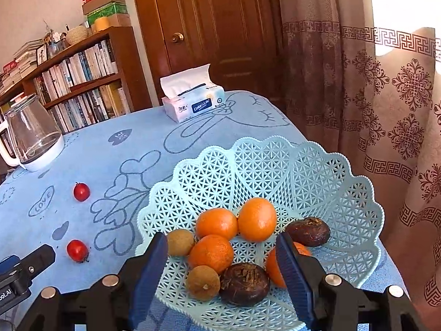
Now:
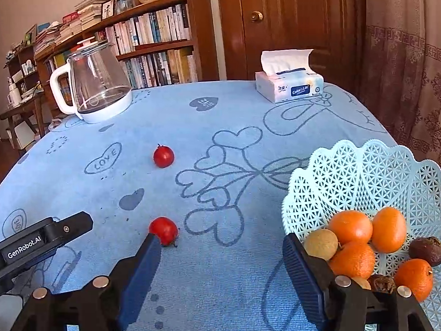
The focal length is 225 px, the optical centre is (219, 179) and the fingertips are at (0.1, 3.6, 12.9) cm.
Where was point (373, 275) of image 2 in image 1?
[232, 264]
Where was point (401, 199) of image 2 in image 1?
[284, 187]
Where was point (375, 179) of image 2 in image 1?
[252, 174]
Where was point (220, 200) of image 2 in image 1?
[119, 220]
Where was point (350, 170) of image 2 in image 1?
[223, 171]
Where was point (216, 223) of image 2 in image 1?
[115, 238]
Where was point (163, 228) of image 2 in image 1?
[75, 249]
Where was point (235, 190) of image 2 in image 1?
[131, 209]
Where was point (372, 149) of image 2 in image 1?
[243, 147]
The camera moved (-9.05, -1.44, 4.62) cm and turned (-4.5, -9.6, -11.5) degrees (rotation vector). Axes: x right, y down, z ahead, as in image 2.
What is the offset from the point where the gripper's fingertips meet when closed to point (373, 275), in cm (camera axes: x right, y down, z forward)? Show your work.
Same point in image 1: (232, 264)
Lens distortion: too large to triangulate
Estimated depth ≈ 13.2 cm
Right of the camera ≈ 11.8 cm
Down from the camera ≈ 7.4 cm
Offset = (right, down, depth) − fingertips = (11.8, 7.4, 13.2) − (0.1, 3.6, 12.9) = (11.7, 3.8, 0.3) cm
Between the fingers? no
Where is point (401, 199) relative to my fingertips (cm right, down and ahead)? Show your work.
Same point in image 1: (284, 187)
Lens distortion: too large to triangulate
Estimated depth ≈ 19.3 cm
Right of the camera ≈ 20.6 cm
Down from the camera ≈ 2.3 cm
Offset = (right, down, depth) − fingertips = (20.6, 2.3, 19.3) − (0.1, 3.6, 12.9) = (20.5, -1.3, 6.4) cm
Between the fingers? no
